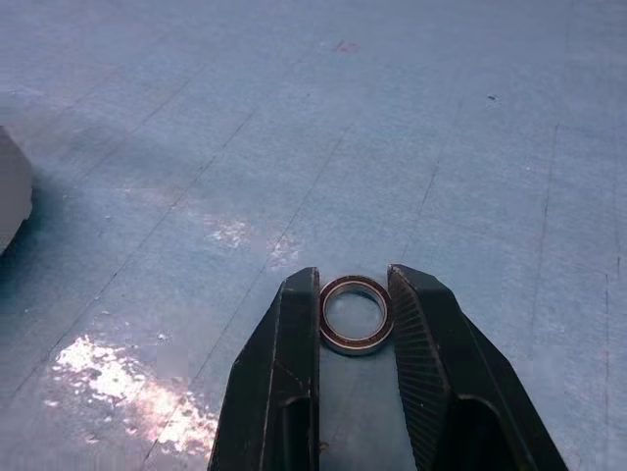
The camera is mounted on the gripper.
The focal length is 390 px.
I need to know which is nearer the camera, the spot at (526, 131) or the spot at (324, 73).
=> the spot at (526, 131)
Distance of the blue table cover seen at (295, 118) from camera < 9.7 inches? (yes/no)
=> yes
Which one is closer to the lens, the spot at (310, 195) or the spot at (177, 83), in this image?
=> the spot at (310, 195)
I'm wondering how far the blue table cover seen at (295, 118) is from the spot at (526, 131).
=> 3.9 inches
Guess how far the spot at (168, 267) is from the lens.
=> 4.9 inches
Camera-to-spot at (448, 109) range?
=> 6.8 inches
